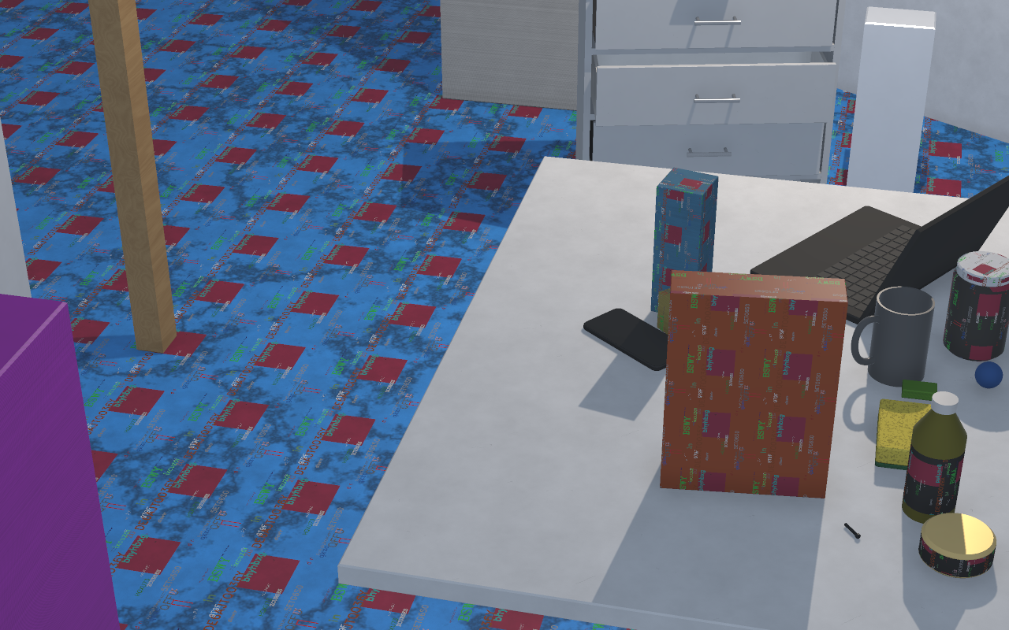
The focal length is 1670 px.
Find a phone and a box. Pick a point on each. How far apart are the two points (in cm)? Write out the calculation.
Phone: pixel (631, 337), depth ≈ 236.0 cm
Box: pixel (683, 227), depth ≈ 234.5 cm
Gap in the image plane ≈ 17.1 cm
Depth gap = 236.0 - 234.5 = 1.5 cm
Total distance = √(gap in the image plane² + depth gap²) = √(17.1² + 1.5²) = 17.2 cm
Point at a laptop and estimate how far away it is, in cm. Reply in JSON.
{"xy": [882, 241], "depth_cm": 258.9}
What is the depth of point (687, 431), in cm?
202.2
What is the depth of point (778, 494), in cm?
205.5
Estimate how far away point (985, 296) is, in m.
2.258
